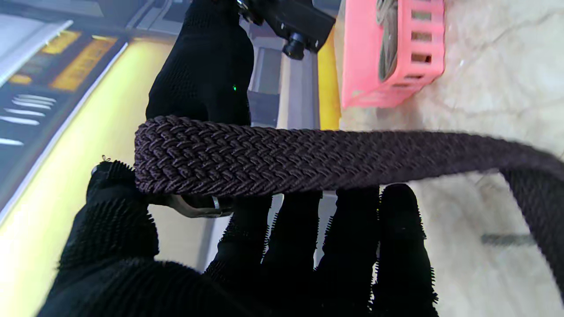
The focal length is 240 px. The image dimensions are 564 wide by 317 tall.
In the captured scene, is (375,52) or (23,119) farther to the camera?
(23,119)

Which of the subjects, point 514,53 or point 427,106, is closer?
point 514,53

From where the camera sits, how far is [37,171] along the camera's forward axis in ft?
1.481

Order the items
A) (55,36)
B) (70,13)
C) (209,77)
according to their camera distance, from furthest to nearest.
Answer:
(70,13) → (55,36) → (209,77)

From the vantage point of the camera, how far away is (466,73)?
227mm

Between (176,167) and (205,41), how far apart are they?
11.7cm

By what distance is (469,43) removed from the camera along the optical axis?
0.224 meters

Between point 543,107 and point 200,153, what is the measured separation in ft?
0.728

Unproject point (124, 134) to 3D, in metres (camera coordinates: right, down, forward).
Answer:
(-0.330, -0.070, 0.524)

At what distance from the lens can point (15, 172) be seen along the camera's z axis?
1.457 ft

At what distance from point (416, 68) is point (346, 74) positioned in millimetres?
120

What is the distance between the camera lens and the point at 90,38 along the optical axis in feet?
2.269

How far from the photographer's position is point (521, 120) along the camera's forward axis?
171 mm

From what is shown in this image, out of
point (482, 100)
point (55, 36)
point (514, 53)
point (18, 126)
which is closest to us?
point (514, 53)

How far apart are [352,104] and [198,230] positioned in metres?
0.344

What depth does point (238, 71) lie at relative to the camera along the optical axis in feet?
0.504

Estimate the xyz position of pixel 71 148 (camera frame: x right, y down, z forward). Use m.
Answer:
(-0.418, -0.038, 0.488)

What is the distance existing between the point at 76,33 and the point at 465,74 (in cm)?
94.5

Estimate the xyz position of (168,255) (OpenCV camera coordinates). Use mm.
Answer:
(-186, 154, 419)

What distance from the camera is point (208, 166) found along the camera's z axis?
0.238ft

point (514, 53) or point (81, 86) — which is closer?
point (514, 53)

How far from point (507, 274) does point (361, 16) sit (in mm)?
367

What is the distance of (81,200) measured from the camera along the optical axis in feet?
1.437
